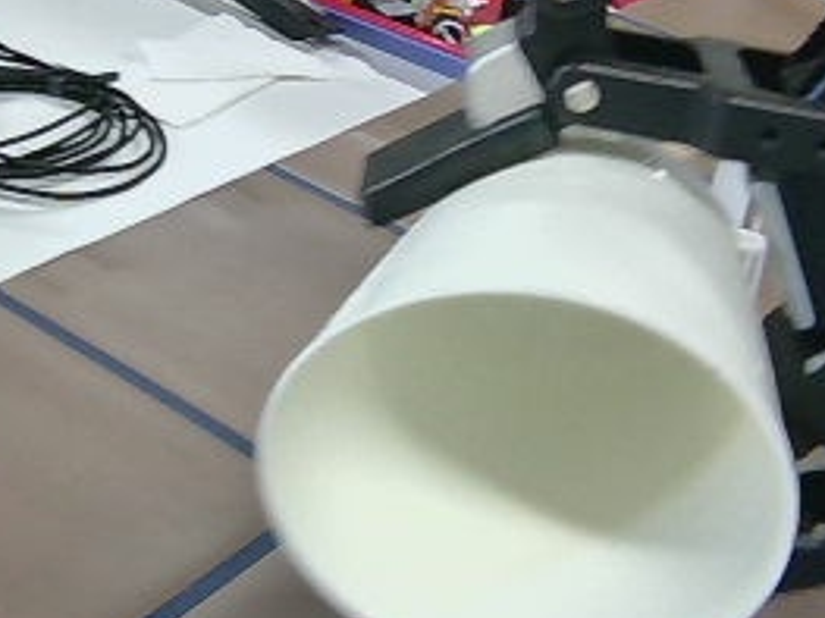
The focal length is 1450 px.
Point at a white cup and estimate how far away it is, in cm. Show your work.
Pixel: (447, 459)
Edges: (265, 497), (770, 371)
Size in pixels = √((770 - 265)² + (497 - 371)²) = 520 px
Real size ≈ 9.3 cm
Depth = focal length · real size / size in pixels = 1450 · 9.3 / 520 = 25.9 cm
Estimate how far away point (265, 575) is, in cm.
54.8
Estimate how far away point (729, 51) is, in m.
0.275
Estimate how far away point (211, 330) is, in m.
0.649
